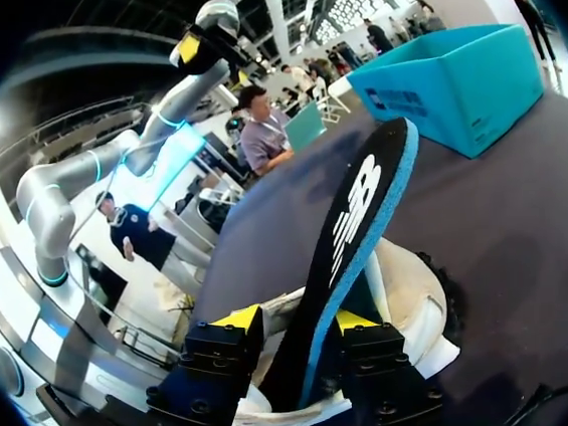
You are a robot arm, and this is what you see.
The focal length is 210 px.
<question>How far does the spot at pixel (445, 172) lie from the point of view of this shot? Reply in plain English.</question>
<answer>About 0.22 m.</answer>
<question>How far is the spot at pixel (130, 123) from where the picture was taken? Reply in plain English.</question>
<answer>4.77 m or so.</answer>
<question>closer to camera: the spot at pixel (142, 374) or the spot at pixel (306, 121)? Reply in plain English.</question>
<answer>That's the spot at pixel (142, 374).</answer>
